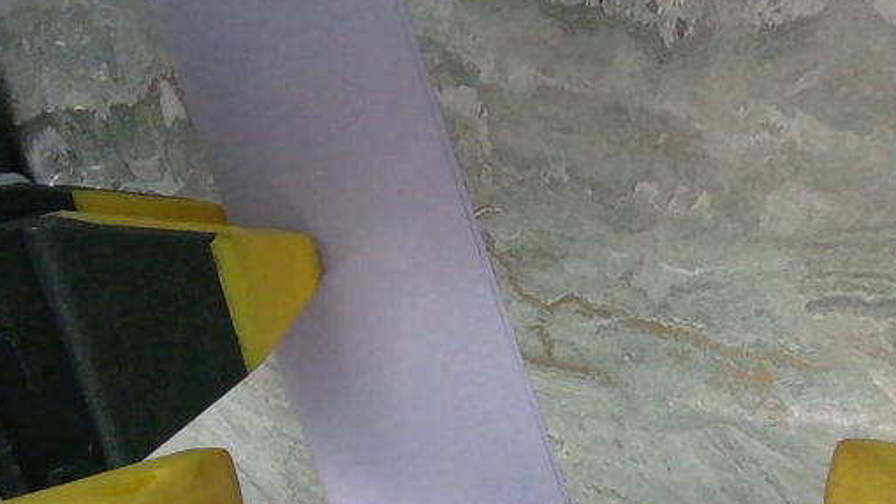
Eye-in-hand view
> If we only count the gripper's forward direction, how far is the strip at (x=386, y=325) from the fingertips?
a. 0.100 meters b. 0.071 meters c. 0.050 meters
a
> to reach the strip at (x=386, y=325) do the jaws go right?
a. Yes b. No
b
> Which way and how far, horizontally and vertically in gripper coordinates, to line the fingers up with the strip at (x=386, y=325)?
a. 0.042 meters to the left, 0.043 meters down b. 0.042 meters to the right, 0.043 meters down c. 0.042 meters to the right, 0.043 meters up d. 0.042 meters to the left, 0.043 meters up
a
